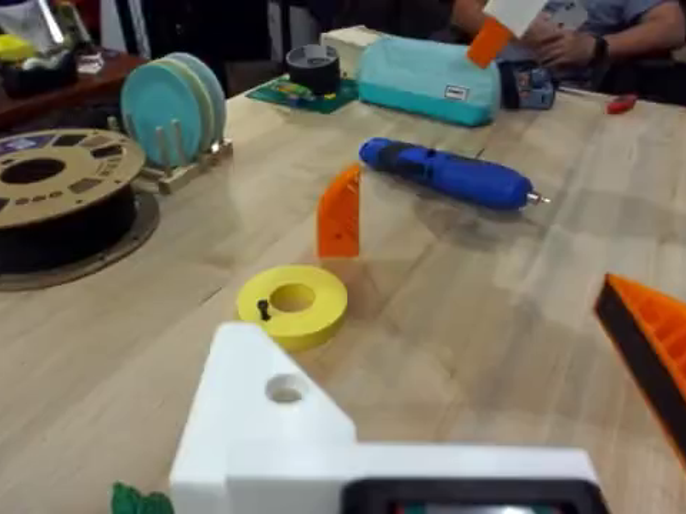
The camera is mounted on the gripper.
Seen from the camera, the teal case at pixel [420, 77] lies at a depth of 0.774 metres.
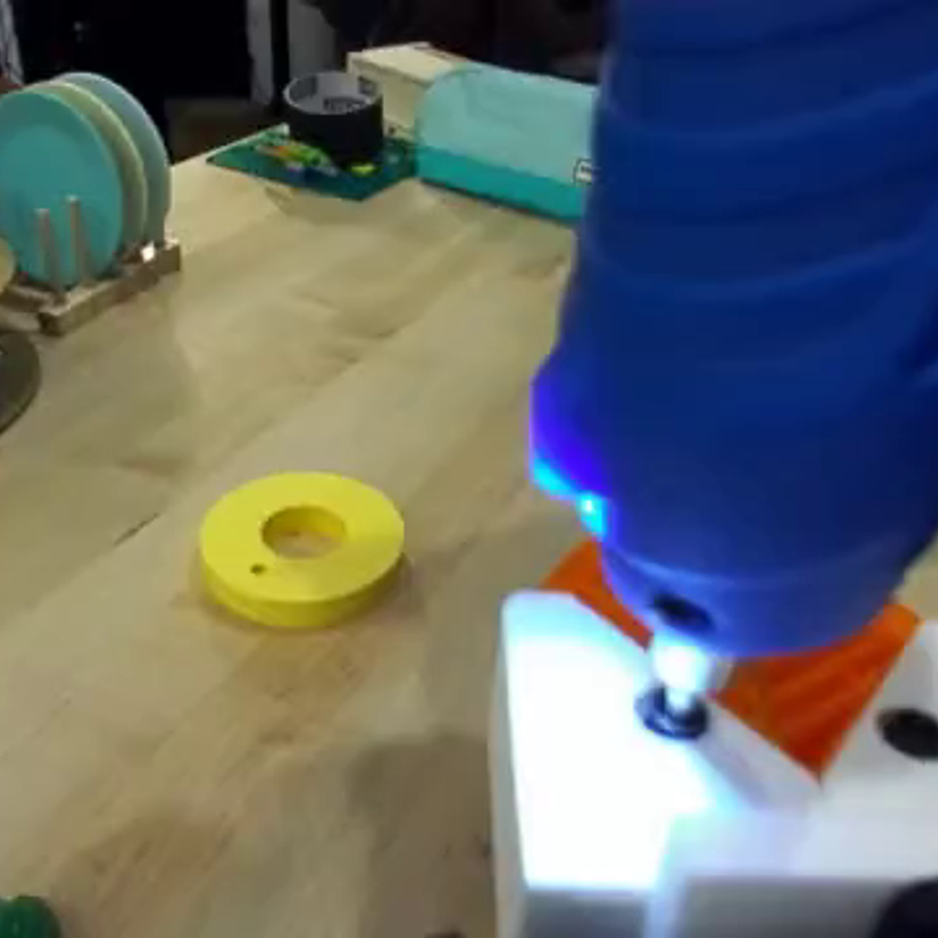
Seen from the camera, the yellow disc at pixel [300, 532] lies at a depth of 0.432 metres.
